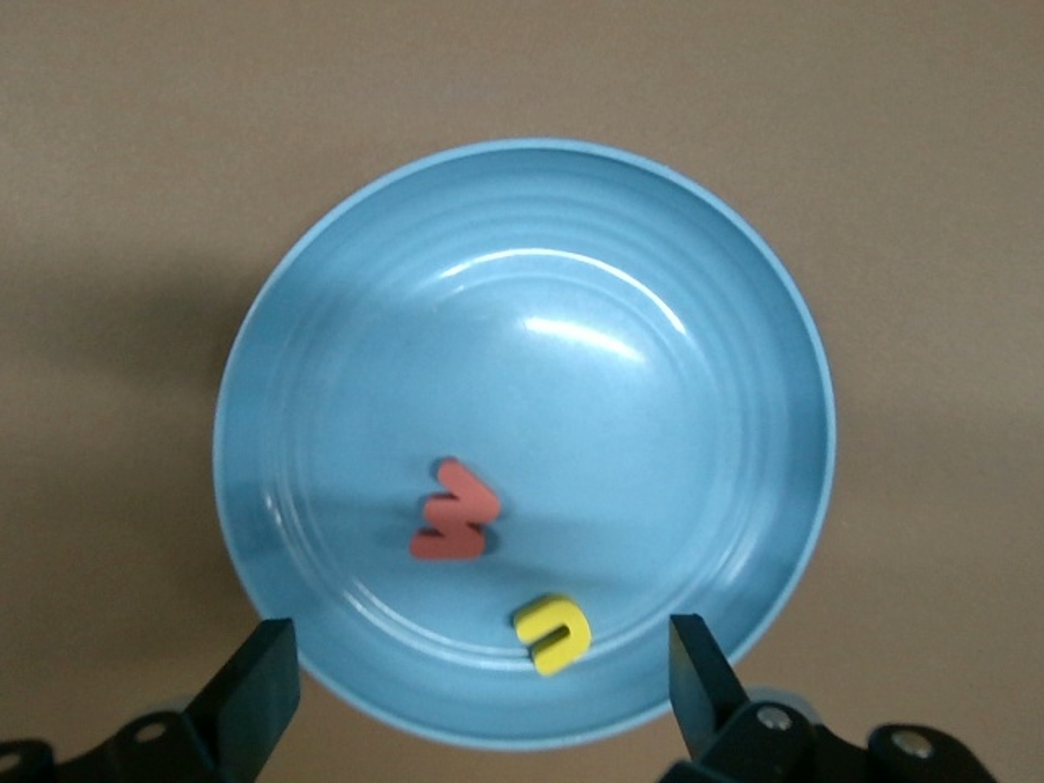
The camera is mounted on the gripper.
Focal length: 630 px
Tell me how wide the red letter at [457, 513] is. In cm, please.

2.2 cm

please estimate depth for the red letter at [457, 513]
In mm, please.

210 mm

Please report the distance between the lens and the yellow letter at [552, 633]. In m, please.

0.224 m

